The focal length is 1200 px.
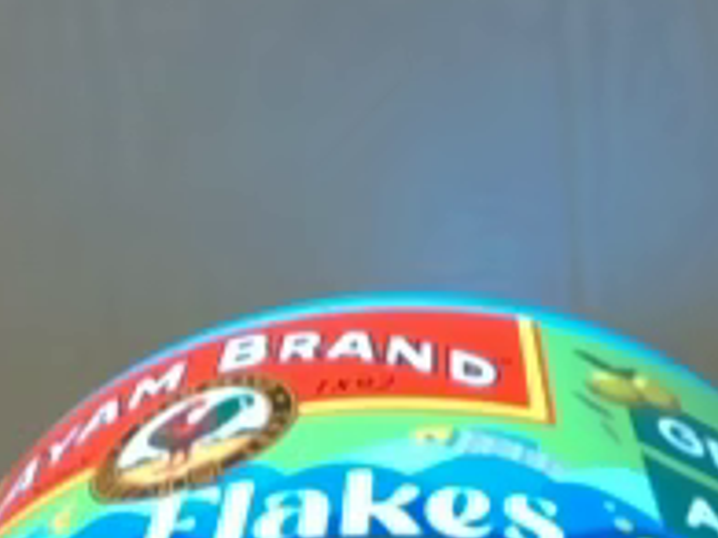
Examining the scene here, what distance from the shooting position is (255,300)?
0.23 m

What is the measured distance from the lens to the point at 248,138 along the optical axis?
215 mm

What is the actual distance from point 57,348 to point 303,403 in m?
0.18

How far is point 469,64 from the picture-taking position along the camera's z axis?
0.662ft

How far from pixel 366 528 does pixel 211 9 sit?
15.2cm

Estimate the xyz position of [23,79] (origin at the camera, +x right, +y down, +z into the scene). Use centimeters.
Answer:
(-6.0, -3.4, 21.6)

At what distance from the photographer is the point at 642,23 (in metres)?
0.19

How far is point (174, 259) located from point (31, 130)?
3.5 centimetres

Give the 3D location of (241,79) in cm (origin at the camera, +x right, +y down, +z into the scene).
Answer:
(-2.0, -3.3, 21.0)

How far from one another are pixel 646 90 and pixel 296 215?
2.64 inches

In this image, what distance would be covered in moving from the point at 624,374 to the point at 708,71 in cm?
12.6

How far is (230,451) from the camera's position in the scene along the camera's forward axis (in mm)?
74

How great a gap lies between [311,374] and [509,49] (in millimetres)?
131

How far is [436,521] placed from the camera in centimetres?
6.6

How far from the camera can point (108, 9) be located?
0.21 metres

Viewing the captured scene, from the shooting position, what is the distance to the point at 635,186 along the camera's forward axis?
8.22 inches

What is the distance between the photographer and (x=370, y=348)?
82 millimetres

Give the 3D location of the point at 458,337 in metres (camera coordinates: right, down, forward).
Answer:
(0.007, 0.005, 0.083)
